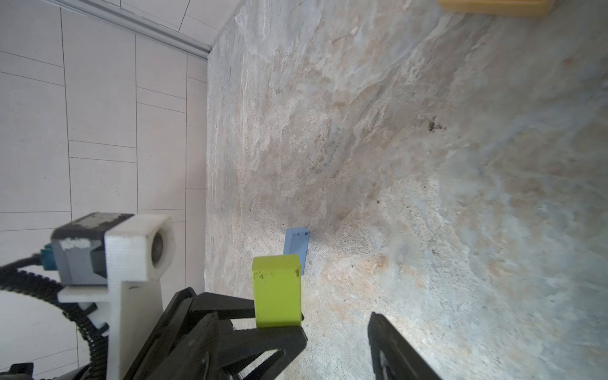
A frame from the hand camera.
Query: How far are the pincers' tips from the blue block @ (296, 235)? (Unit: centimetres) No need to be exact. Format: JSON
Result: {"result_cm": 17}
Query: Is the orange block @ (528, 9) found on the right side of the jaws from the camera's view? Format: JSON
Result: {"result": true}
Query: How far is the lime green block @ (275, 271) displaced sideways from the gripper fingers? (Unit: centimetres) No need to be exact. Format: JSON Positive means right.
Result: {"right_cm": -1}
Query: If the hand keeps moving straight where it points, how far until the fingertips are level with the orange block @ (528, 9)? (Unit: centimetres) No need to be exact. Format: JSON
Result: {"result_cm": 9}
